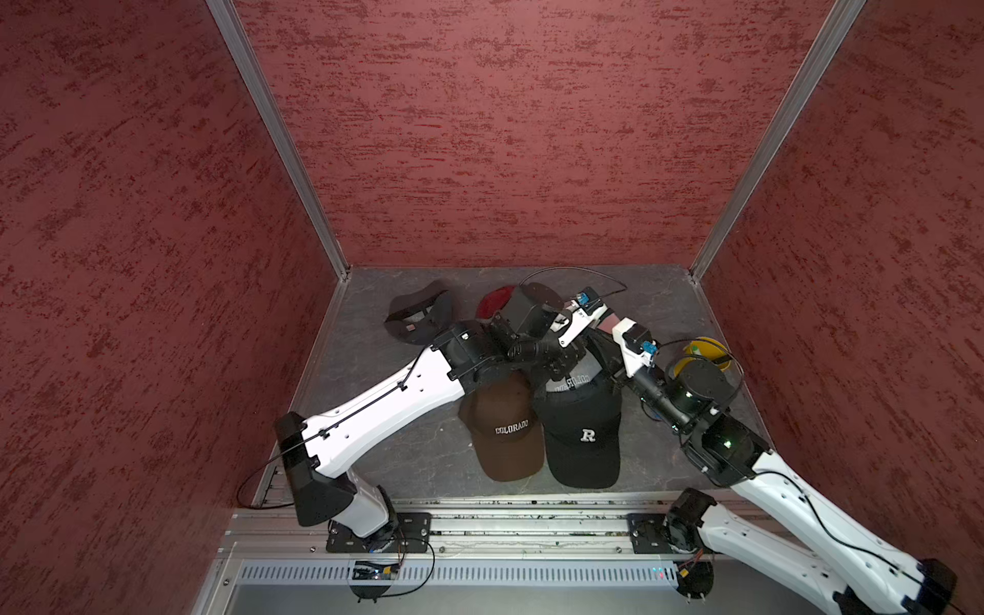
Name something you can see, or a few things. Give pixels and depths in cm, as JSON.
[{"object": "black baseball cap letter R", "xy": [587, 453], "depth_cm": 84.8}]
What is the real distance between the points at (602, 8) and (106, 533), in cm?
118.8
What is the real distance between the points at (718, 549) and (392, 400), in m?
0.60
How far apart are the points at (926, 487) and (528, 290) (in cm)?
71.9
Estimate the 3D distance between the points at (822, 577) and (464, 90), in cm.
104.2
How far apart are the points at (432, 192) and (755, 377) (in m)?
1.01
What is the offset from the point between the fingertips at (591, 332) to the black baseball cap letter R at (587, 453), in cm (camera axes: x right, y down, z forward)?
3.6, 29.0, 19.1
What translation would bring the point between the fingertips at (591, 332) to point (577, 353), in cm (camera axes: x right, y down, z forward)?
-4.5, 2.4, -9.7
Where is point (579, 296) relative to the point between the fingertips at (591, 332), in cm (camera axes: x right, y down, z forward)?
-4.7, -6.1, -12.7
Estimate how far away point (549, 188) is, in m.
1.02
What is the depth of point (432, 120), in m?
0.88
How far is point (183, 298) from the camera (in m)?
0.65
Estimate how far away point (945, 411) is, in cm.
56.6
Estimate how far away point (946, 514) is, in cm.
56.8
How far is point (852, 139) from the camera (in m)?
0.72
